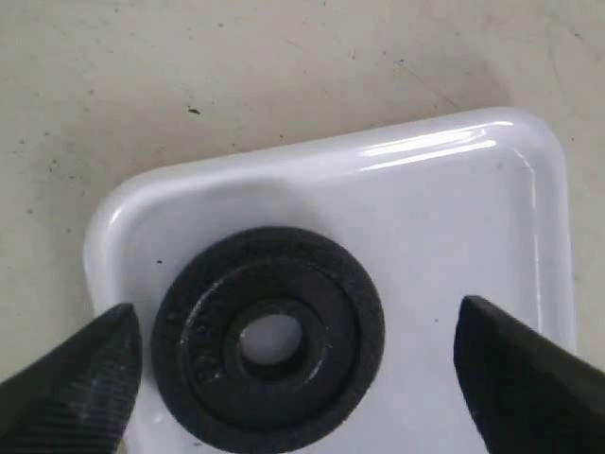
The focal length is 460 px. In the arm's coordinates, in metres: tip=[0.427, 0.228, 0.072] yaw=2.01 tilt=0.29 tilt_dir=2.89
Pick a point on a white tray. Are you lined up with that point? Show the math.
White tray: at (448, 205)
Where the gripper would land: (268, 270)
Error right in the image ≈ 0.080 m
Error up in the image ≈ 0.023 m
Image right, in the arm's axes = (cos(yaw), sin(yaw)) = (cos(2.01), sin(2.01)) = (-0.425, 0.905)
Image up, in the arm's axes = (-sin(yaw), cos(yaw)) = (-0.905, -0.425)
Move = error right × image right + error up × image up = 0.080 × (-0.425, 0.905) + 0.023 × (-0.905, -0.425) = (-0.055, 0.063) m
Goal = tip + move = (0.427, 0.228) + (-0.055, 0.063) = (0.372, 0.291) m
Distance to move = √((-0.055)² + 0.063²) = 0.084 m
Lined up (within 0.02 m)? 0.084 ≥ 0.02, so no
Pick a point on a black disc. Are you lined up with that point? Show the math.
Black disc: at (240, 404)
Where the gripper would land: (268, 270)
Error right in the image ≈ -0.010 m
Error up in the image ≈ -0.052 m
Image right, in the arm's axes = (cos(yaw), sin(yaw)) = (cos(2.01), sin(2.01)) = (-0.425, 0.905)
Image up, in the arm's axes = (-sin(yaw), cos(yaw)) = (-0.905, -0.425)
Move = error right × image right + error up × image up = -0.010 × (-0.425, 0.905) + (-0.052) × (-0.905, -0.425) = (0.051, 0.013) m
Goal = tip + move = (0.427, 0.228) + (0.051, 0.013) = (0.478, 0.241) m
Distance to move = √(0.051² + 0.013²) = 0.053 m
Lined up (within 0.02 m)? 0.053 ≥ 0.02, so no
